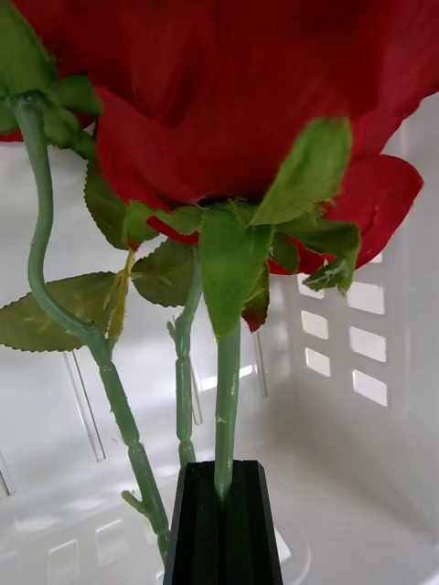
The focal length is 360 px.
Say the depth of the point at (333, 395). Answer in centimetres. 21.6
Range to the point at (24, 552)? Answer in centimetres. 19.0
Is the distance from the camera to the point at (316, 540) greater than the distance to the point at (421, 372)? Yes.
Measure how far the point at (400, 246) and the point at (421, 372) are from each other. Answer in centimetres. 5.6
